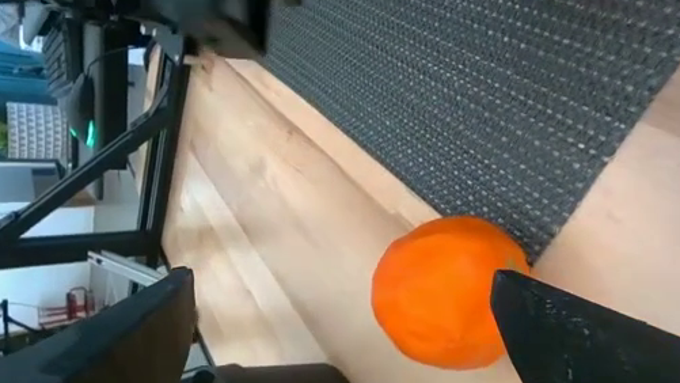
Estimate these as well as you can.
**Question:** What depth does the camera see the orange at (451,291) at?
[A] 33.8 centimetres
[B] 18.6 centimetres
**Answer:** B

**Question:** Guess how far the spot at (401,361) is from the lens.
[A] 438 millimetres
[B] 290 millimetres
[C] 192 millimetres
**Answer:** B

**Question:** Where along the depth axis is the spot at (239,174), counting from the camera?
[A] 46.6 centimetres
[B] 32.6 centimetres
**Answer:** A

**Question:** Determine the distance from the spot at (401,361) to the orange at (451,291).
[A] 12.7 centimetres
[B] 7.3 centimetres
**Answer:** A

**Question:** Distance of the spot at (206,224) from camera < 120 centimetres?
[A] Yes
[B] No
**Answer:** A

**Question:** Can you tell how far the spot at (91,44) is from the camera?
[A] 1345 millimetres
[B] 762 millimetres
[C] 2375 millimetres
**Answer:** B

